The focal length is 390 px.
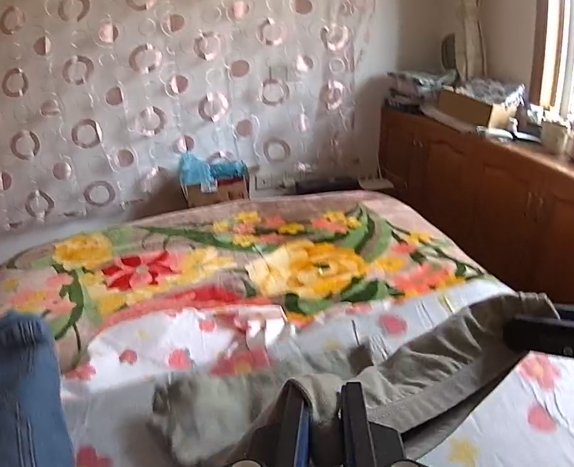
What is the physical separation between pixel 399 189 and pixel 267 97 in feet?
2.676

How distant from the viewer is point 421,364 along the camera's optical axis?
13.2 cm

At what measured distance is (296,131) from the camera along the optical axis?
191.1 centimetres

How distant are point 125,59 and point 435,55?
1.600 m

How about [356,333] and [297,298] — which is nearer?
[356,333]

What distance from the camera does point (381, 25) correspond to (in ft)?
6.001

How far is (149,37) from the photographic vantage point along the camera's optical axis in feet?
4.940

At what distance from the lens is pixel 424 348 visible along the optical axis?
137 mm

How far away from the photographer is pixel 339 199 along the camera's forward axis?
1386 mm

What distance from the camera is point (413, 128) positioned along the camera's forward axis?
182.4cm

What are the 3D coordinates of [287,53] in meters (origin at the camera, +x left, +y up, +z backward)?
(0.015, 0.853, -1.743)

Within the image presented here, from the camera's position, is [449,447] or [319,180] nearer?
[449,447]

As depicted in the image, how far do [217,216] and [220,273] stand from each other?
0.328 metres

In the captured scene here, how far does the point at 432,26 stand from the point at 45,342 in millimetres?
2297

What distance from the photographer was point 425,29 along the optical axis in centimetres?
190.2

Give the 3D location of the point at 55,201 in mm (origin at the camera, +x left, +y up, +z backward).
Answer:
(1082, 192, -1630)

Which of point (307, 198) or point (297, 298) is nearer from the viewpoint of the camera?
point (297, 298)

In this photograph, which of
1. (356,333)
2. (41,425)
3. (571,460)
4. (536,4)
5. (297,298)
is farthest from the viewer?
(536,4)

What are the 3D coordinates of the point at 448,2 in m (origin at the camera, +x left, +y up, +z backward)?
(-0.820, 1.305, -1.776)

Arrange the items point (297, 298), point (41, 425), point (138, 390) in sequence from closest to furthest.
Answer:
point (41, 425) < point (138, 390) < point (297, 298)

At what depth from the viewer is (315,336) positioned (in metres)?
0.365

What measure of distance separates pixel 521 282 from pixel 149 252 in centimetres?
133.9

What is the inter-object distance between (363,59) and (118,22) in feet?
3.882
